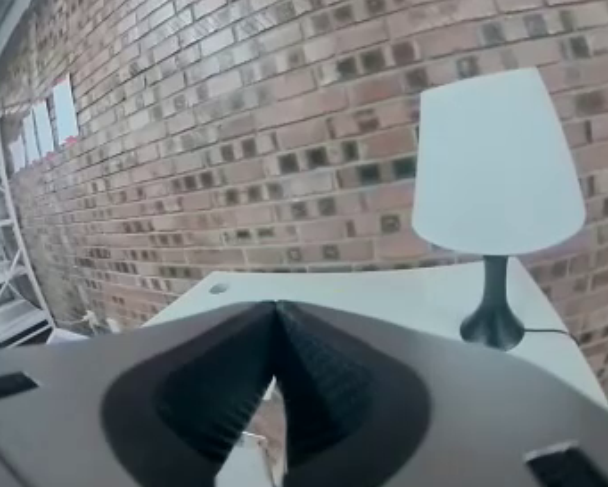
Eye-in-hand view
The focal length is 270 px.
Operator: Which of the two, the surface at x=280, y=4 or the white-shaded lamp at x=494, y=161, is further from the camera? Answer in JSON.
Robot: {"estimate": "surface at x=280, y=4"}
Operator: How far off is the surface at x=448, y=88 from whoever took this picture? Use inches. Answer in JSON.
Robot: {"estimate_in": 9.4}
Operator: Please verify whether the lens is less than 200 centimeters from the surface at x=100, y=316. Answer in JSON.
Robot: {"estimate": true}
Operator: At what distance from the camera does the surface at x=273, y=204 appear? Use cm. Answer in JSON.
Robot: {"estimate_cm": 66.8}
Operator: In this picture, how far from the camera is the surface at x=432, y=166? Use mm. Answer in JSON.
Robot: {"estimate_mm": 278}
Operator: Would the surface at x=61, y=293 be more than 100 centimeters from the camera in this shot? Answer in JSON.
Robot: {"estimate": true}
